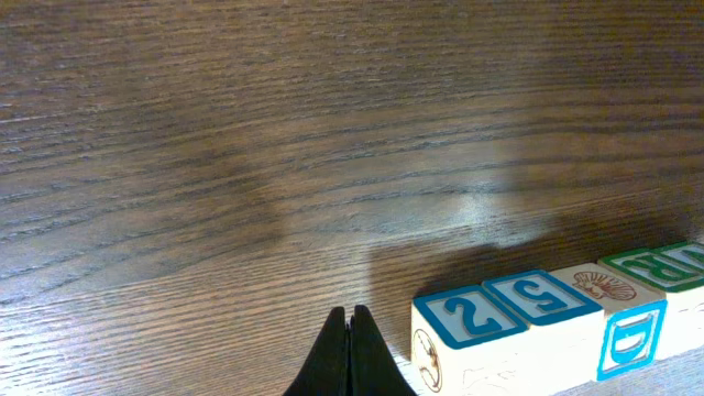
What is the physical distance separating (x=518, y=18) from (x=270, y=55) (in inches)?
3.23

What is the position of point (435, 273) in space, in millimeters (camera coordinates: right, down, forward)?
(31, 28, 133)

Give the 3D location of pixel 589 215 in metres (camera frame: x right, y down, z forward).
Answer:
(0.099, 0.007, 0.148)

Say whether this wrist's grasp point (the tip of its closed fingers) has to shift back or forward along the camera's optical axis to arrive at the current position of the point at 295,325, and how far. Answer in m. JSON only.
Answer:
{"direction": "forward", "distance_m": 0.026}

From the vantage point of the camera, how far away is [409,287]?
0.430 feet

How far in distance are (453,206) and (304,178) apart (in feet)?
0.18

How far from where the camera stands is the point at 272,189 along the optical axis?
0.352ft

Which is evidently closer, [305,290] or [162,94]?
[162,94]

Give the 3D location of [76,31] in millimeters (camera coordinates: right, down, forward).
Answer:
(-66, -40, 85)

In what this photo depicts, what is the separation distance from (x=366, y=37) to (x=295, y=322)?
0.308 feet

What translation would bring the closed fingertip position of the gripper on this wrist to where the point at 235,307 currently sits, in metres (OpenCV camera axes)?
(-0.036, 0.001, 0.019)

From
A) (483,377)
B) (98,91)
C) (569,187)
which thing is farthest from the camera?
(569,187)

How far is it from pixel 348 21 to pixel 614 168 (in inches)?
4.87

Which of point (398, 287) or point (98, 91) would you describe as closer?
point (98, 91)

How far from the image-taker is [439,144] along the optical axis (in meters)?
0.12

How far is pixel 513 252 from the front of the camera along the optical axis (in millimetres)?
141

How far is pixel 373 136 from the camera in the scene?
11.2cm

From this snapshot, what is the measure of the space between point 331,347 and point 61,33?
0.10 metres

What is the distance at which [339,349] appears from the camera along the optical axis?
7.2 cm

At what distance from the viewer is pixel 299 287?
0.12 meters

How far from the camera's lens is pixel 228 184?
0.10 m

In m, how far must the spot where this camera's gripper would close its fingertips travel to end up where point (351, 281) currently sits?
0.03

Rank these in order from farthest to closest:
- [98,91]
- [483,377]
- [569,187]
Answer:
[569,187] → [483,377] → [98,91]

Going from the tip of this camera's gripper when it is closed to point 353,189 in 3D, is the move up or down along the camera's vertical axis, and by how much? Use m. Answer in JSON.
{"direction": "up", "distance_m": 0.037}

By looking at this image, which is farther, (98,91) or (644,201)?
(644,201)

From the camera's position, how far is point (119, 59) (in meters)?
0.09
